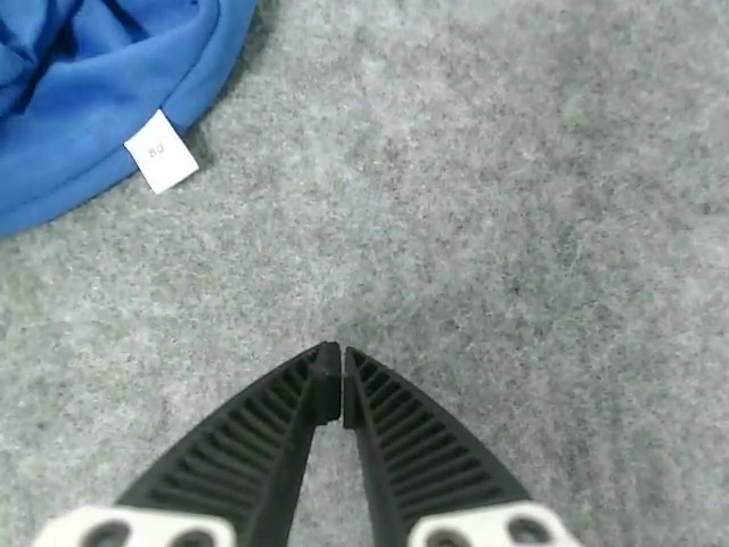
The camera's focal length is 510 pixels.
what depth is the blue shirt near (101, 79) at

5.0 in

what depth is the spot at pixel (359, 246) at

5.5 in

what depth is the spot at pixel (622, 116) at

5.6 in

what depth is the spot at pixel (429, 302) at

5.5 in

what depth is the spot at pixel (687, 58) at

5.7 in

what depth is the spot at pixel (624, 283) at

5.4 in

